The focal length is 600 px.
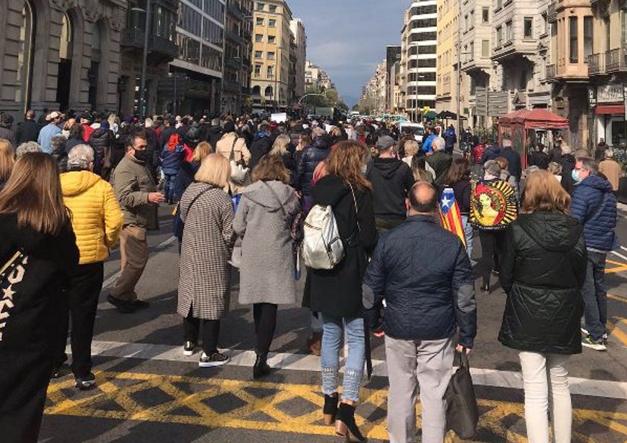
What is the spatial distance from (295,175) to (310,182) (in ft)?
3.29

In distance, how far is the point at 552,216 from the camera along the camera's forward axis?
3.85 m

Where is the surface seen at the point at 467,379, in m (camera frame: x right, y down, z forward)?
(0.94, 0.97, 3.67)

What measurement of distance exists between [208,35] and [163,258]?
55.7 metres

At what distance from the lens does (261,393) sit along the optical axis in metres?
4.99

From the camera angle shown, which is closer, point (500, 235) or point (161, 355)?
point (161, 355)

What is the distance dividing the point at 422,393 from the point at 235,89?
7521 cm

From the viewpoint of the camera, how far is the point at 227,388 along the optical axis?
508 centimetres

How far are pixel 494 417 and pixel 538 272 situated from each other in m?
1.47

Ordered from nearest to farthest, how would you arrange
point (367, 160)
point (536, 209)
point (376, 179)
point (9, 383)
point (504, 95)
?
point (9, 383) < point (536, 209) < point (376, 179) < point (367, 160) < point (504, 95)

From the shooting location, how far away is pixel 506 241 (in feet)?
12.8

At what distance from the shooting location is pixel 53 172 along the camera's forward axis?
3262mm

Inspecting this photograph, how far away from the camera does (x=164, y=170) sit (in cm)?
1429

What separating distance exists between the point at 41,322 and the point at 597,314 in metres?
5.56

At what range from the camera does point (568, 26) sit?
1391 inches

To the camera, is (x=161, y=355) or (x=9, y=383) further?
(x=161, y=355)

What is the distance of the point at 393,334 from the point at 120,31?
33.2 metres

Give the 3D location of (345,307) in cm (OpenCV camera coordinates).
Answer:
(23, 63, 437)

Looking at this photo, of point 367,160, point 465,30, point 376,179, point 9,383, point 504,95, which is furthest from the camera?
point 465,30

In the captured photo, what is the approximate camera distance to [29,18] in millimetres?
24512

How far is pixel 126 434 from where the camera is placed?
13.7 feet

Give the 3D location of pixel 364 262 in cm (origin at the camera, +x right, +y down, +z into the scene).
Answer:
(39, 31, 457)

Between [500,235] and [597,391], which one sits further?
[500,235]
